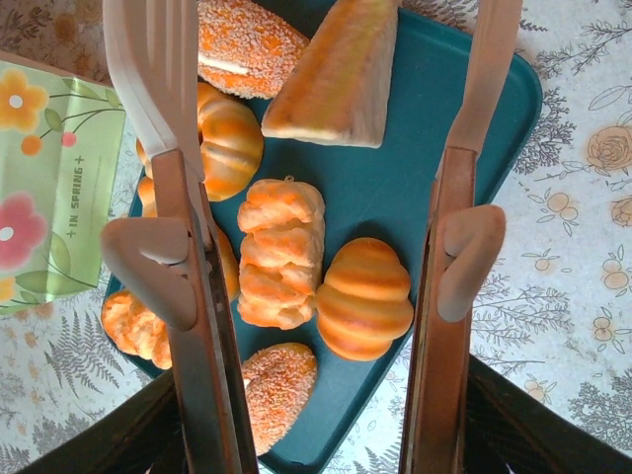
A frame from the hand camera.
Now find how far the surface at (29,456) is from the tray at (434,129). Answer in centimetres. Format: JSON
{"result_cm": 63.2}
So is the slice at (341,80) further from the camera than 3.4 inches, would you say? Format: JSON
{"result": true}
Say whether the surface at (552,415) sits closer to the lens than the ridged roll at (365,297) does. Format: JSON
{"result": true}
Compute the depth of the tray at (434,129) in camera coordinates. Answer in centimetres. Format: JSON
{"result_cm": 26.4}
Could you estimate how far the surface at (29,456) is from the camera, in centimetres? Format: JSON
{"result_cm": 50.2}
